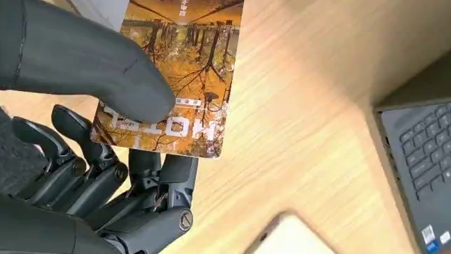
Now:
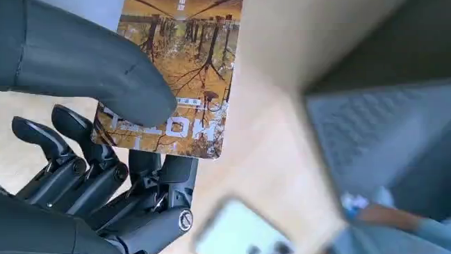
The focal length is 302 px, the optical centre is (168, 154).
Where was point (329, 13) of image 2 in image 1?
[413, 17]
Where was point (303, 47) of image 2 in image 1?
[378, 54]
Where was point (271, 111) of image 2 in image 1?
[338, 122]
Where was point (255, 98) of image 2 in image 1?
[320, 106]
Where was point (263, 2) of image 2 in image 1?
[334, 5]
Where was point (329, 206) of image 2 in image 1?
[403, 235]
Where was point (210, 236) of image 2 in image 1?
[262, 252]
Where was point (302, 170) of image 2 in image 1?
[372, 191]
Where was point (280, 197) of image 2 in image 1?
[344, 219]
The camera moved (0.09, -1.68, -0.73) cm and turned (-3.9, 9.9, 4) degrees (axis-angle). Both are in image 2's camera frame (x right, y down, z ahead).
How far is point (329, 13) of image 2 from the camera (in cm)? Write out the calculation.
In image 1: (413, 17)
Lens distortion: small
With the camera's turn undone = (413, 17) rotated by (3.9, -9.9, -4) degrees = (333, -6)
Shift in y = -6 - 13 = -19 px
Pixels from centre = -6 - 154 = -160 px
Depth = (focal length * move down - pixels from centre * move ahead) / shift = (302 * (-1.68) - (-160) * (-0.73)) / (-19) = (-507.36 - 116.8) / (-19) = -624.16 / (-19) = 32.9 cm
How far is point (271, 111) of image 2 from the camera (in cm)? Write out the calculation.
In image 1: (338, 122)
Lens distortion: small
With the camera's turn undone = (338, 122) rotated by (3.9, -9.9, -4) degrees = (273, 95)
Shift in y = 95 - 111 = -16 px
Pixels from centre = 95 - 154 = -59 px
Depth = (focal length * move down - pixels from centre * move ahead) / shift = (302 * (-1.68) - (-59) * (-0.73)) / (-16) = (-507.36 - 43.07) / (-16) = -550.43 / (-16) = 34.4 cm
